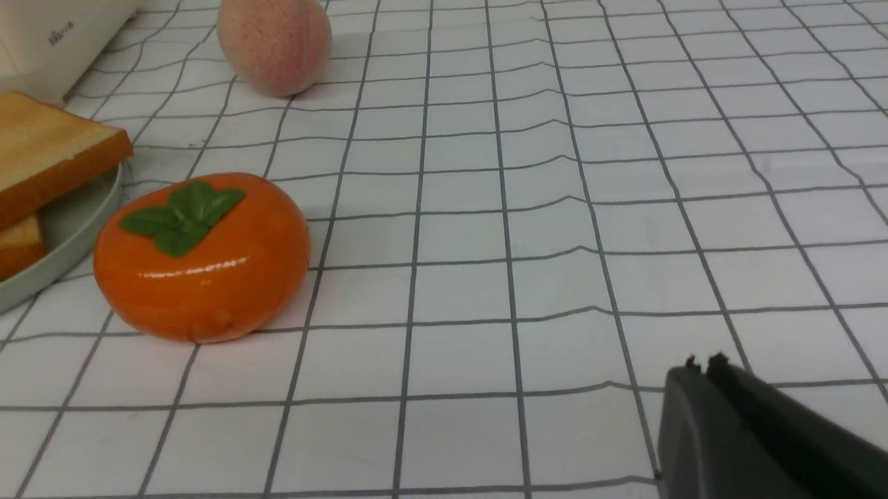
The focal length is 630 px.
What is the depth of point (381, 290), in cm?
30.0
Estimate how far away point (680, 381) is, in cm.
10.2
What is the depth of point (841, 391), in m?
0.241
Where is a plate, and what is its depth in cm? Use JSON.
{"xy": [75, 215], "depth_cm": 35.3}
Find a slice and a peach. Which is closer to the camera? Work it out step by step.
Slice: at (23, 250), depth ≈ 31.3 cm
Peach: at (272, 32), depth ≈ 39.7 cm
Comparison: 31.3 < 39.7
Closer: slice
